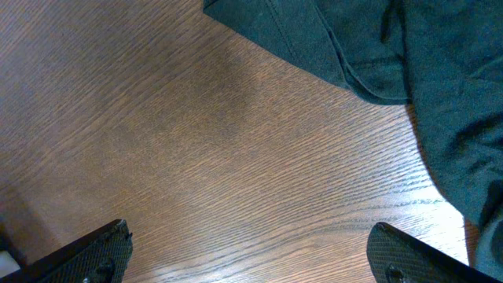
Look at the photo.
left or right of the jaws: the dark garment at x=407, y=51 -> Right
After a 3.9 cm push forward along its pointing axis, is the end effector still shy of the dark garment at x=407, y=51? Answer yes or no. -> Yes
